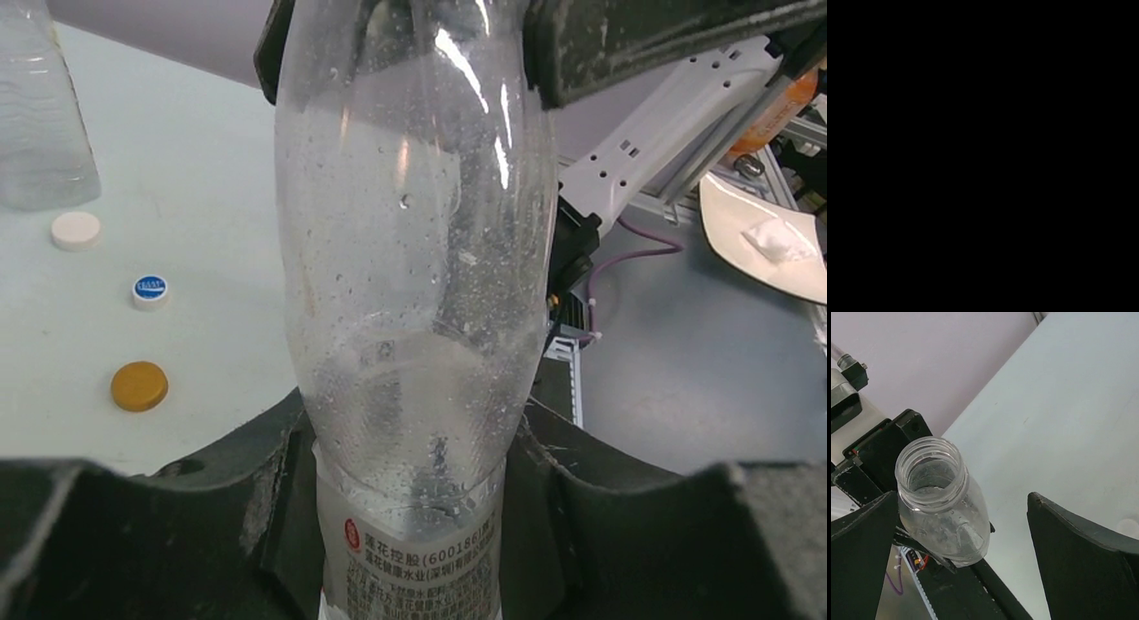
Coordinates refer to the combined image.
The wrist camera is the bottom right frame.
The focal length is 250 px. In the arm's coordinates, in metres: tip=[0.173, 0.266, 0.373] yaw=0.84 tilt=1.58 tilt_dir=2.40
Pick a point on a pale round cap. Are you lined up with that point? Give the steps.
Pale round cap: pixel (1128, 526)
Going straight down, the gripper lands at: (962, 496)
Gap right in the picture ≈ 0.083 m
Gap up in the picture ≈ 0.101 m, ignoring height (the point only appears below the landing spot because of the viewpoint)
Picture right, in the arm's axes = (cos(yaw), sin(yaw)) = (cos(0.84), sin(0.84)) = (0.667, 0.745)
Picture up, in the arm's axes = (-sin(yaw), cos(yaw)) = (-0.745, 0.667)
Move = gap right × picture right + gap up × picture up = 0.083 × (0.667, 0.745) + 0.101 × (-0.745, 0.667) = (-0.020, 0.129) m
New position = tip + move = (0.173, 0.266) + (-0.020, 0.129) = (0.153, 0.395) m
Distance to move = √((-0.020)² + 0.129²) = 0.131 m
Lined up (within 0.02 m)? 0.131 ≥ 0.02, so no
